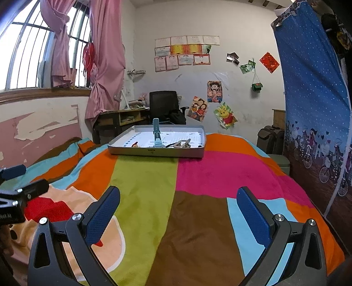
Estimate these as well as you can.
[request] Quick check: how far is the surface at 108,251 from the light-blue watch at 157,134, in millimetres?
[reply] 366 mm
[request] Which one's nearer, the surface at 221,46 or the light-blue watch at 157,134?
[reply] The light-blue watch at 157,134
[request] Find the distance between the pale hair clip at 181,143 and the camera. (in millimetres)
[reply] 453 mm
